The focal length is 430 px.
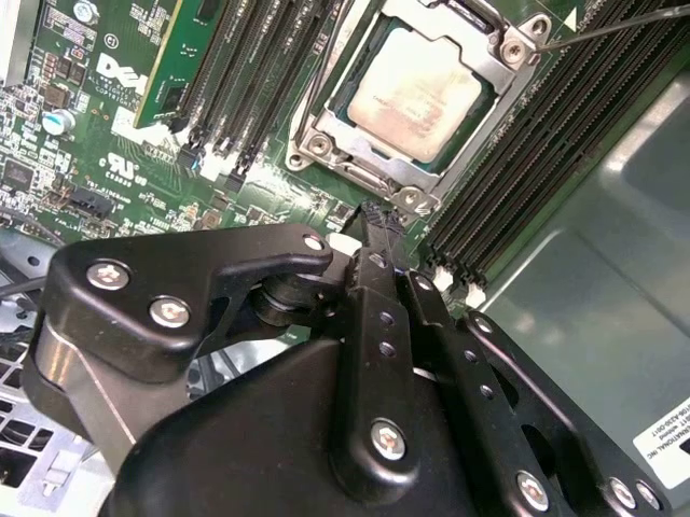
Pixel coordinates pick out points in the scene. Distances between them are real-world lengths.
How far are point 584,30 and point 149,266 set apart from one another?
180mm

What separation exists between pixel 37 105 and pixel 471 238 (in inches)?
7.78

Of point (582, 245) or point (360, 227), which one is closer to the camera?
point (360, 227)

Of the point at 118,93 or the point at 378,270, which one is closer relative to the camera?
the point at 378,270

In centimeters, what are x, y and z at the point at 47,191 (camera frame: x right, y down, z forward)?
(-13.2, -2.9, 18.9)

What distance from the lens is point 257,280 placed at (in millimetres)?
98

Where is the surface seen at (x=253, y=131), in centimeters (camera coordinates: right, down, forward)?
(-3.7, -5.2, 17.8)

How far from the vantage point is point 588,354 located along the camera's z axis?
0.520ft

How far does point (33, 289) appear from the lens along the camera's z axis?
19.7cm

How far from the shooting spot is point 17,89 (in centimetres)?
16.8

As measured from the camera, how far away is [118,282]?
6.9 centimetres

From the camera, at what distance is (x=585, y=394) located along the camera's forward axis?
0.152m

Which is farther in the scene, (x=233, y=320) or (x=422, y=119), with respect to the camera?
(x=422, y=119)

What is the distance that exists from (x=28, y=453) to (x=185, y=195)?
0.135 m

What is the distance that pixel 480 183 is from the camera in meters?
0.193

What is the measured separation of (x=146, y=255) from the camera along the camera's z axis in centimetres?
7.8

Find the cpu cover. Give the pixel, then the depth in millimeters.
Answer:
(480, 131), 181 millimeters

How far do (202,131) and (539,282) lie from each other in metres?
0.162
